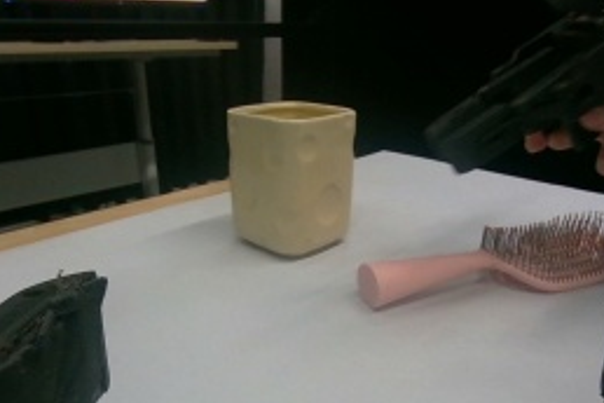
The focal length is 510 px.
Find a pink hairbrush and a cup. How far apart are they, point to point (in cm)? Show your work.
Pink hairbrush: at (556, 256), depth: about 37.8 cm
Cup: at (291, 137), depth: about 36.2 cm
Gap in the image plane: about 21.4 cm
Depth gap = 37.8 - 36.2 = 1.6 cm
Distance = sqrt(gap in the image plane^2 + depth gap^2) = sqrt(21.4^2 + 1.6^2) = 21.5 cm
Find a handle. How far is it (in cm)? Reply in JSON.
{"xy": [392, 279], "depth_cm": 33.1}
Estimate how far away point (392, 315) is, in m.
0.337
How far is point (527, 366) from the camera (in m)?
0.288
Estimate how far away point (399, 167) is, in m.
0.680
